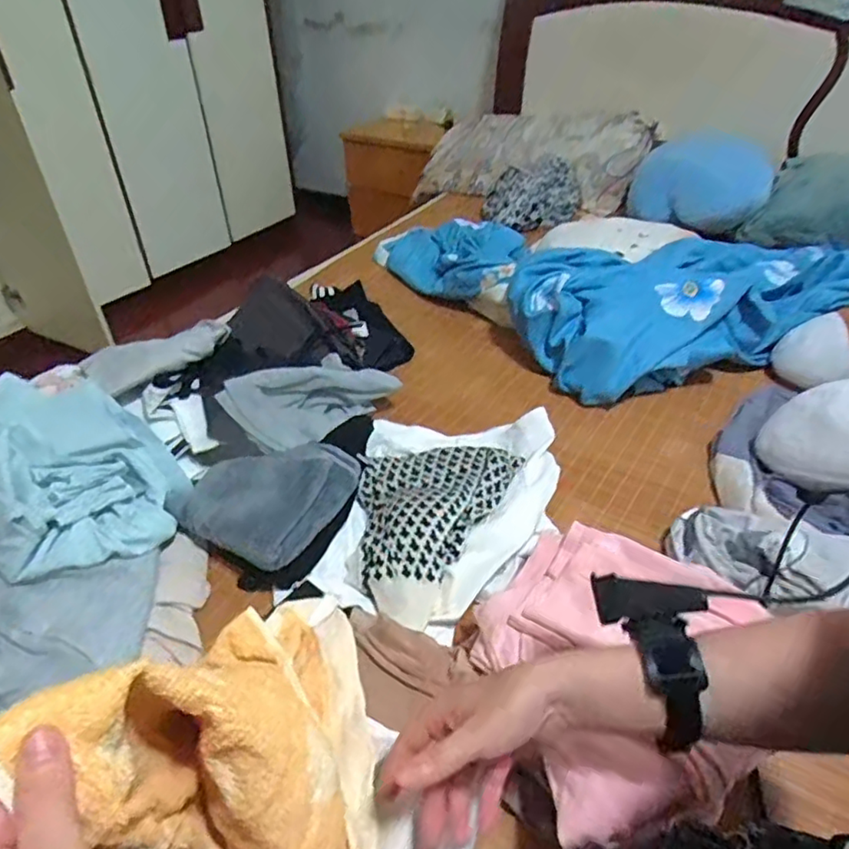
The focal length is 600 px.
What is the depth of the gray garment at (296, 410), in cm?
90.1
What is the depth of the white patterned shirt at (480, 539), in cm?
76.4
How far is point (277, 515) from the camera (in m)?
0.725
